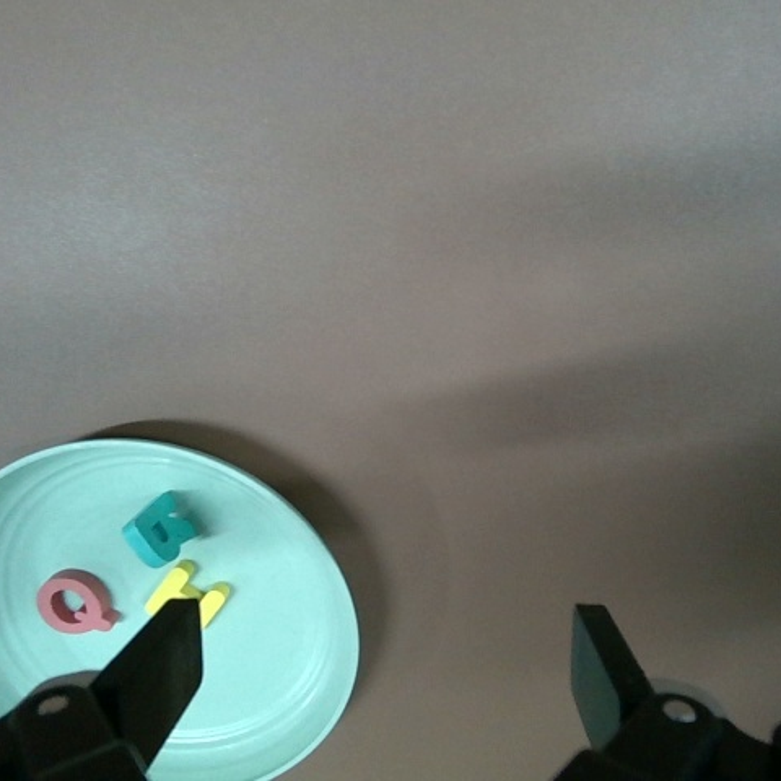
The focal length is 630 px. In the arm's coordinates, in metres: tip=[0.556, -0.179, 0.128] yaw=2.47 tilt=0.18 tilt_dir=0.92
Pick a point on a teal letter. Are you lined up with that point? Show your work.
Teal letter: pixel (160, 524)
Going straight down, the gripper lands at: (404, 455)
Offset right in the image ≈ -0.109 m
Offset up in the image ≈ -0.022 m
Image right, in the arm's axes = (cos(yaw), sin(yaw)) = (cos(2.47), sin(2.47)) = (-0.783, 0.622)
Image up, in the arm's axes = (-sin(yaw), cos(yaw)) = (-0.622, -0.783)
Move = offset right × image right + offset up × image up = -0.109 × (-0.783, 0.622) + (-0.022) × (-0.622, -0.783) = (0.099, -0.051) m
Target = tip + move = (0.556, -0.179) + (0.099, -0.051) = (0.655, -0.230) m
Distance to move = √(0.099² + (-0.051)²) = 0.111 m
Lined up (within 0.02 m)? 0.111 ≥ 0.02, so no
